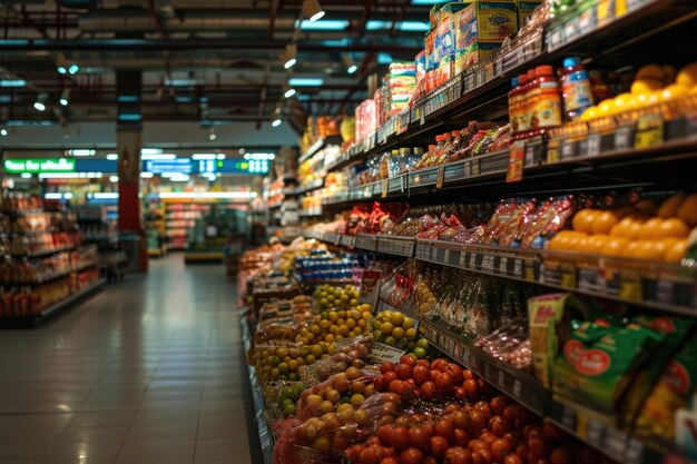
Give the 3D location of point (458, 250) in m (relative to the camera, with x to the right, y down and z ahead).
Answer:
(0.46, 0.08, 2.96)

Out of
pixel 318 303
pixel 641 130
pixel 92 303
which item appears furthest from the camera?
pixel 92 303

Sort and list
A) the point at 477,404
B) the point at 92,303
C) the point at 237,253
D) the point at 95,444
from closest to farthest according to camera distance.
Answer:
the point at 477,404 < the point at 95,444 < the point at 92,303 < the point at 237,253

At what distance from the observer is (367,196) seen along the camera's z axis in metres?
5.43

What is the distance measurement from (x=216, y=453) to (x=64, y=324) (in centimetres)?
626

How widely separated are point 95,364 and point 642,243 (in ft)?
20.7

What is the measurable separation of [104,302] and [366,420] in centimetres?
1051

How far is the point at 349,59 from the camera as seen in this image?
446 inches

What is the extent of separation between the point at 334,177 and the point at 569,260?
6235mm

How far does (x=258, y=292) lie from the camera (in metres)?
6.91

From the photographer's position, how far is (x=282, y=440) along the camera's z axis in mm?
2953

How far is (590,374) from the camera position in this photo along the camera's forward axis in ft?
5.75

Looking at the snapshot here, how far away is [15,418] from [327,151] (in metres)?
4.88

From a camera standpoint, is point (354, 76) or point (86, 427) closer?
point (86, 427)

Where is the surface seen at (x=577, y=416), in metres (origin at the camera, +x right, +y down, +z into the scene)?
(0.56, 0.45, 1.72)

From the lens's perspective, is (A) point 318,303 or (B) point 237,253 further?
(B) point 237,253

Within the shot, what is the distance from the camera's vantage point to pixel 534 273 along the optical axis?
2.13 m

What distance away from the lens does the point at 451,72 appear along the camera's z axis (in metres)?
3.40

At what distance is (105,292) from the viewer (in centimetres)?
1418

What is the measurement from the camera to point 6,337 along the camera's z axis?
8.65 meters

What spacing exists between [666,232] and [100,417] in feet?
14.6

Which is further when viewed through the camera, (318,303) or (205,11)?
(205,11)

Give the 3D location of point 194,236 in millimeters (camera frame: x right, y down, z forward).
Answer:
(-5301, 153, 24297)
